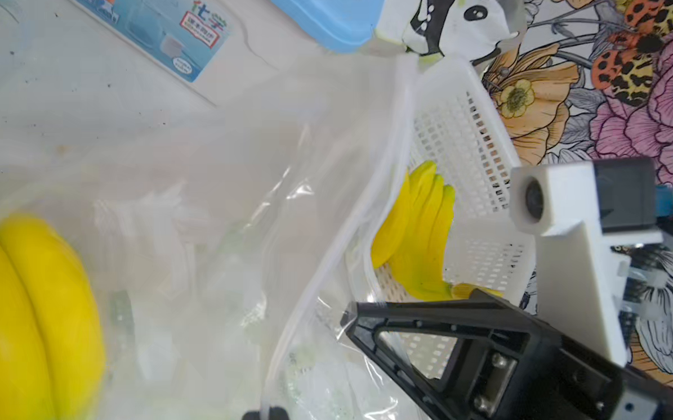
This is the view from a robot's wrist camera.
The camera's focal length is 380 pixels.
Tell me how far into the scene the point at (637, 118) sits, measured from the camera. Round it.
Its depth is about 67 centimeters.
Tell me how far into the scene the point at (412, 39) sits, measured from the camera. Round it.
Its depth is about 54 centimeters.
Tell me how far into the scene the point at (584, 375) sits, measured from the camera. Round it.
Its depth is about 18 centimeters.
